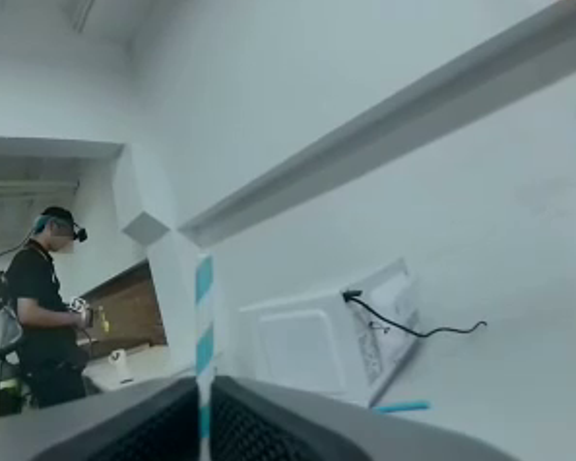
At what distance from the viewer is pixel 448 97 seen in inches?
37.16

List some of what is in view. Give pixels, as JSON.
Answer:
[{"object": "teal-and-white striped straw", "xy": [204, 392]}]

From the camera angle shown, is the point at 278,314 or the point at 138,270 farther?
the point at 138,270

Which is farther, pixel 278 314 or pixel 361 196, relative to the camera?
pixel 361 196

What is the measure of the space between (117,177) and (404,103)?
1.73 metres

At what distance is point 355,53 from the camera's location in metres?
0.96

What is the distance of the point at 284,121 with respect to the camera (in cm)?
115.7

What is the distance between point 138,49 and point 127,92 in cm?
39.8

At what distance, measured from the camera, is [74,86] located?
1.45 meters

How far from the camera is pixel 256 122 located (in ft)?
4.07

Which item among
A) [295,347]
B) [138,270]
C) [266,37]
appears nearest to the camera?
[295,347]

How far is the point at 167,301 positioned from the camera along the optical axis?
5.602 ft

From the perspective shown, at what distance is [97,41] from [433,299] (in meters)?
2.62

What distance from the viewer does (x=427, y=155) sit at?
100.9cm

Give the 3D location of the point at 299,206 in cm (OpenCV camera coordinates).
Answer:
(5.4, -10.9, 134.3)

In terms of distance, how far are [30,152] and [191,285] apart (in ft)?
4.29

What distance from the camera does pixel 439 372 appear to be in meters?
0.63

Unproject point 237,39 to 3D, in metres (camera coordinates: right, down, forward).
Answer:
(-0.197, -0.921, 1.255)
